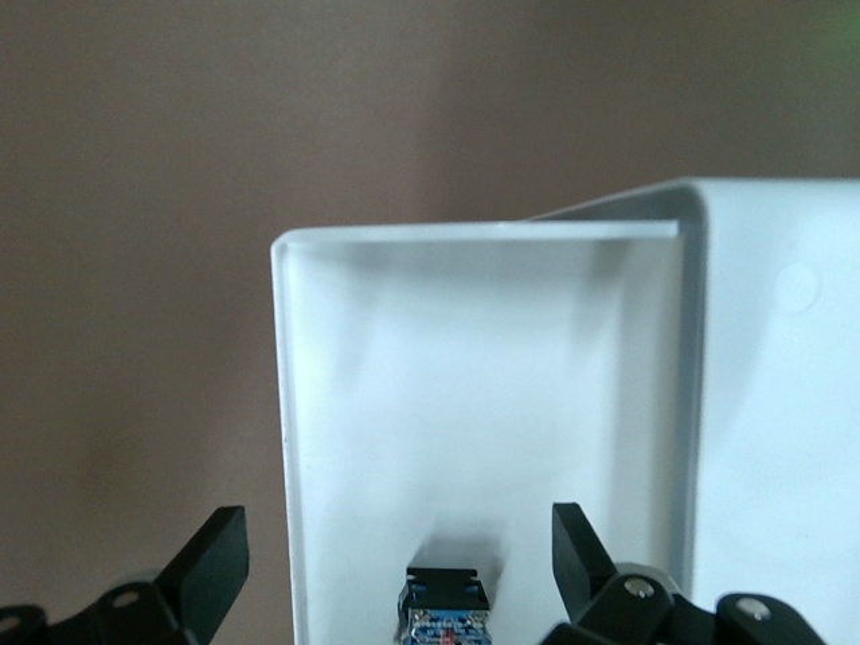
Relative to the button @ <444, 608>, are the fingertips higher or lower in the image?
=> higher
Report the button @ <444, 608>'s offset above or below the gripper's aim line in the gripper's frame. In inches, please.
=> 2.2 inches down
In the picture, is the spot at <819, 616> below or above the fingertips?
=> below
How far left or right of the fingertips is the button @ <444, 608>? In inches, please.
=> 0.6 inches to the right
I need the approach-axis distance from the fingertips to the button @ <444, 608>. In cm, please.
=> 3.4 centimetres
